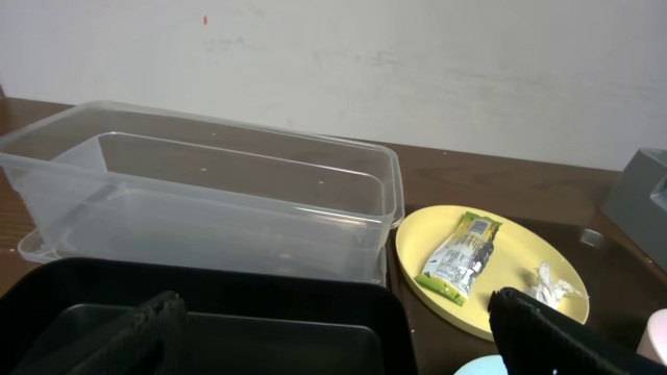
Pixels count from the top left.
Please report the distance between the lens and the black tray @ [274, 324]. About 26.8 cm.
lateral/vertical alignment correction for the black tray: Left: 4.9 cm / down: 14.3 cm.
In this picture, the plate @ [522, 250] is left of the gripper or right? Right.
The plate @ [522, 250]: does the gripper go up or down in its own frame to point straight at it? Down.
